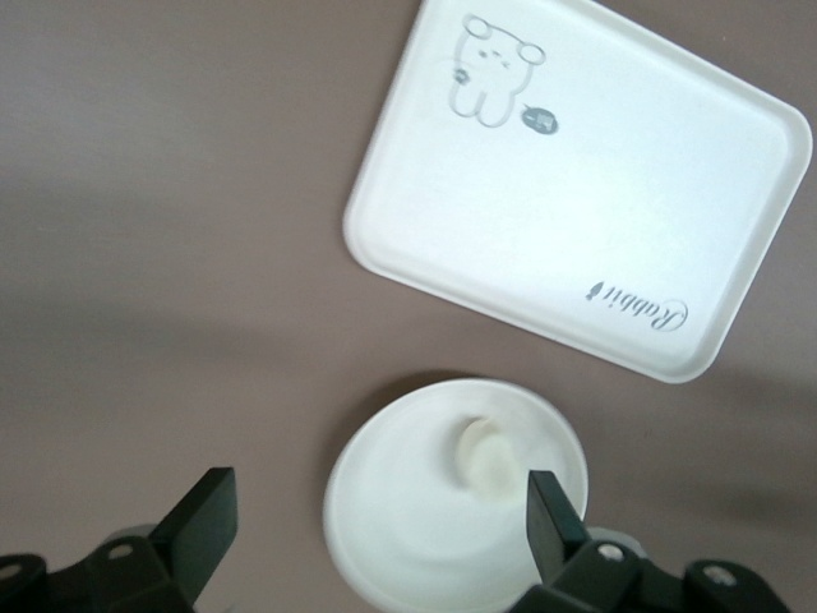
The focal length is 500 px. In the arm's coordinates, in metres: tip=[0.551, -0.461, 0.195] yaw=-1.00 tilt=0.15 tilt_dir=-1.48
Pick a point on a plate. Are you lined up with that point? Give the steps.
Plate: pixel (409, 512)
Going straight down, the gripper lands at: (361, 355)
Gap right in the image ~ 0.032 m
Gap up in the image ~ -0.126 m
Image right, in the arm's axes = (cos(yaw), sin(yaw)) = (cos(-1.00), sin(-1.00)) = (0.540, -0.841)
Image up, in the arm's axes = (-sin(yaw), cos(yaw)) = (0.841, 0.540)
Move = gap right * image right + gap up * image up = 0.032 * (0.540, -0.841) + (-0.126) * (0.841, 0.540) = (-0.089, -0.095) m
Goal = tip + move = (0.551, -0.461) + (-0.089, -0.095) = (0.462, -0.556) m
Length of the move = sqrt((-0.089)**2 + (-0.095)**2) = 0.130 m
Lined up (within 0.02 m)? 0.130 >= 0.02, so no
